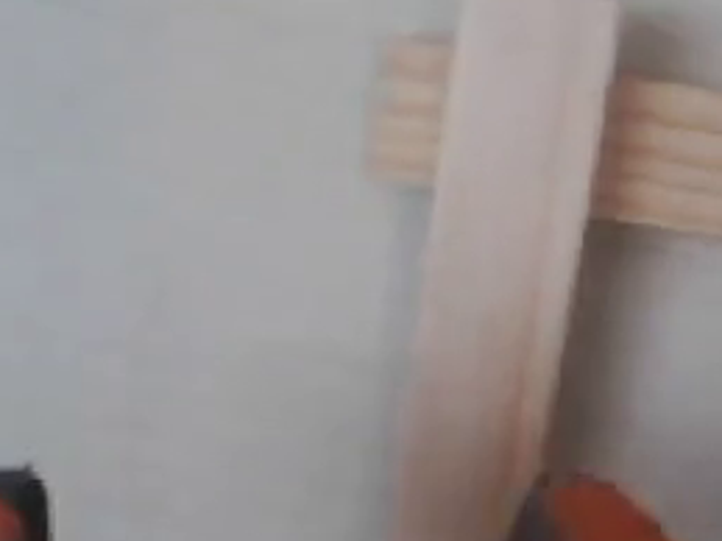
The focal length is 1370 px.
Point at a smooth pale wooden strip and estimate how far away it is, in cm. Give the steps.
Location: (536, 43)
Edges: (404, 411), (545, 434)
Size in pixels = sqrt((545 - 404)^2 + (434 - 411)^2) = 143 px
Physical size: about 1.6 cm
Distance from the camera = focal length * physical size / size in pixels = 1370 * 1.6 / 143 = 15.3 cm
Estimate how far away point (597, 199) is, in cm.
16.0
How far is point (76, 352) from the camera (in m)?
0.169
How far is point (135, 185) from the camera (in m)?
0.167
